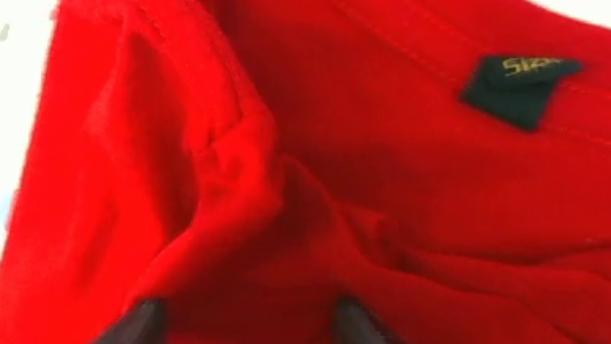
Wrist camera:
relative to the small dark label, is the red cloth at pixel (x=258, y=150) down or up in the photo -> down
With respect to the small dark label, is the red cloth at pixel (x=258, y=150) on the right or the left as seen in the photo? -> left
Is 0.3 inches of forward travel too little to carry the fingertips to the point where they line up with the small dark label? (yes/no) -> yes
